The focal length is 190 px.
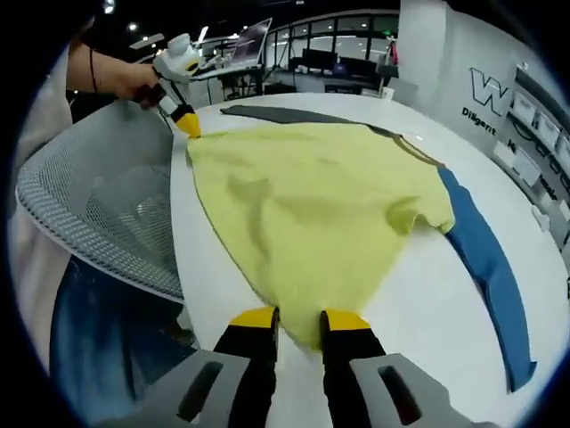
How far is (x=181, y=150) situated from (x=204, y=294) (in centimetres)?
28.8

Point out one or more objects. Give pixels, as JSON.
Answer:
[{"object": "mesh chair", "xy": [103, 210]}]

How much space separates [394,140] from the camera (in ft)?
1.100

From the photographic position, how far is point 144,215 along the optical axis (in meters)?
0.145

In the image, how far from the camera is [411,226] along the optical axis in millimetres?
168

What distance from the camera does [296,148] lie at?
25.6 cm

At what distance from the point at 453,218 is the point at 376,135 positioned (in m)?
0.233

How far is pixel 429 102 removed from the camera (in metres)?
1.581

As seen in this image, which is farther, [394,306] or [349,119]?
[349,119]

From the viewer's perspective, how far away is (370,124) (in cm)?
40.6

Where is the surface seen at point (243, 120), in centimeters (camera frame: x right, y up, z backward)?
(-11.9, 23.4, -37.5)

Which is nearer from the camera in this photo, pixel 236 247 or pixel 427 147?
pixel 236 247

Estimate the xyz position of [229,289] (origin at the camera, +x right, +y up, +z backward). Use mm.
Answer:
(-50, -50, -129)

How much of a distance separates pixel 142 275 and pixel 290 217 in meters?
0.134

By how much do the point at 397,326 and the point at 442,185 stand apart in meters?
0.254

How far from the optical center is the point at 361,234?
159 millimetres

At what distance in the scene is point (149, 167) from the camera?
19.7 cm

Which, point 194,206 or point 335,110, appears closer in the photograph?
point 194,206
